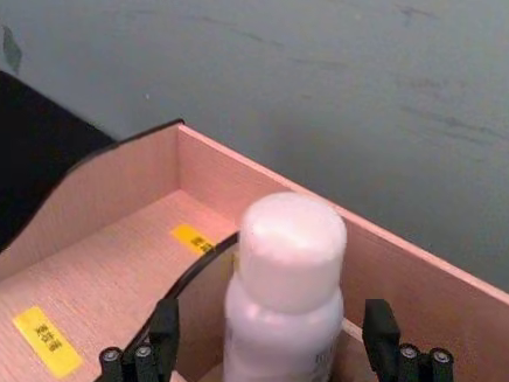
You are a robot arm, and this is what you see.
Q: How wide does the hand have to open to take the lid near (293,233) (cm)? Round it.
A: 3 cm
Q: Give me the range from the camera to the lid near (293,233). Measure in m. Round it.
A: 0.14 m
